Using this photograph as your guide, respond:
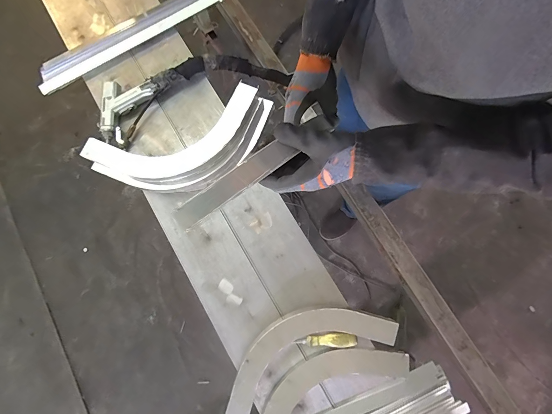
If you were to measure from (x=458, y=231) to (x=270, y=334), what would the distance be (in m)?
1.14

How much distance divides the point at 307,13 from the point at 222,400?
1.39 metres

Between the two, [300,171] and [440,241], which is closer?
[300,171]

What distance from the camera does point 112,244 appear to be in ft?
4.48

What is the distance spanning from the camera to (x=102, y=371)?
125.0 centimetres

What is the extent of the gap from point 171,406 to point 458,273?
1.38 metres

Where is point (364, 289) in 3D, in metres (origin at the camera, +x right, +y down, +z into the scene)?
(0.399, 0.372, 1.309)

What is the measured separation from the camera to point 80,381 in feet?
4.11

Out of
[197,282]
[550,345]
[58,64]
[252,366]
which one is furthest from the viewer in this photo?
[550,345]

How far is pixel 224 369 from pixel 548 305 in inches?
56.62

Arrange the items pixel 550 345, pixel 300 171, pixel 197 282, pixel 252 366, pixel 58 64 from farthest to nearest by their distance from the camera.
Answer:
pixel 550 345 → pixel 58 64 → pixel 197 282 → pixel 252 366 → pixel 300 171

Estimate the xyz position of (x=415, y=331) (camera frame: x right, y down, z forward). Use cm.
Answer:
(61.1, 54.5, 127.0)

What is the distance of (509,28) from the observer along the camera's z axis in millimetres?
237

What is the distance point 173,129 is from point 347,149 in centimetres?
57.6

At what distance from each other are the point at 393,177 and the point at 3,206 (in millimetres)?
1825

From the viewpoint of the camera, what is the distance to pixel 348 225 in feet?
4.43

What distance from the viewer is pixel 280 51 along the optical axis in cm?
150.6

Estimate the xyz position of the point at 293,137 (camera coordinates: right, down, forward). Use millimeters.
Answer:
(21, -87, 363)

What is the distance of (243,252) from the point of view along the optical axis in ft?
2.37

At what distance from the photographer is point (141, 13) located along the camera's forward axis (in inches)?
33.90

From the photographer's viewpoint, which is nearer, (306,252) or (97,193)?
(306,252)

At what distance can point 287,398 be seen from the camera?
62.1 centimetres

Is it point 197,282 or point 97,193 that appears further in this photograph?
point 97,193
